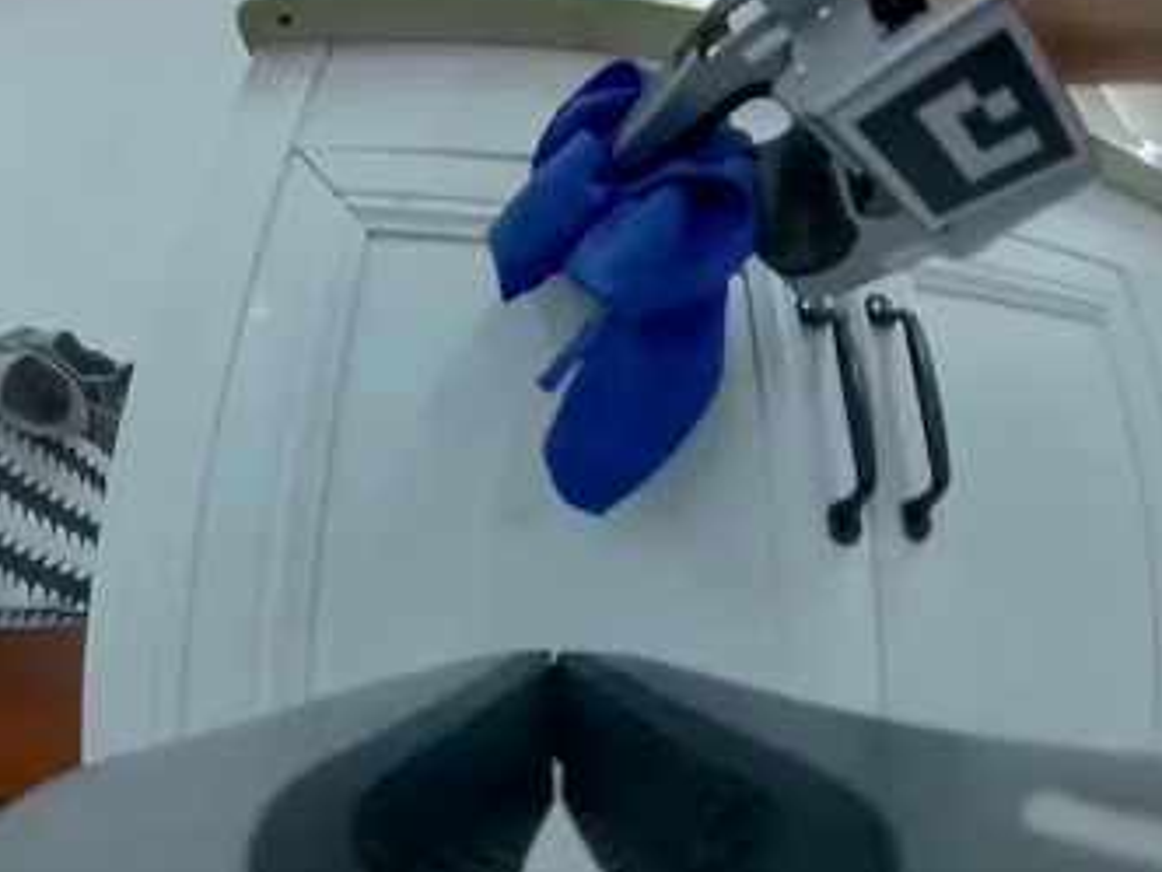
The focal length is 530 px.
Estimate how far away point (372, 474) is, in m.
0.208
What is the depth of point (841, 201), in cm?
15.3
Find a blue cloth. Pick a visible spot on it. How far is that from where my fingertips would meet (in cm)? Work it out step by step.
Where the fingertips would meet: at (577, 633), depth ≈ 11.0 cm
Blue cloth: at (656, 246), depth ≈ 18.3 cm
Ahead = object depth − fingertip depth = 18.3 − 11.0 = 7.3 cm
Right of the fingertips ≈ 3.3 cm
Down from the fingertips ≈ -10.5 cm
Straight-line distance = √(ahead² + right² + down²) = √(7.3² + 3.3² + (-10.5)²) = 13.2 cm
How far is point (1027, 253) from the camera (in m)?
0.276
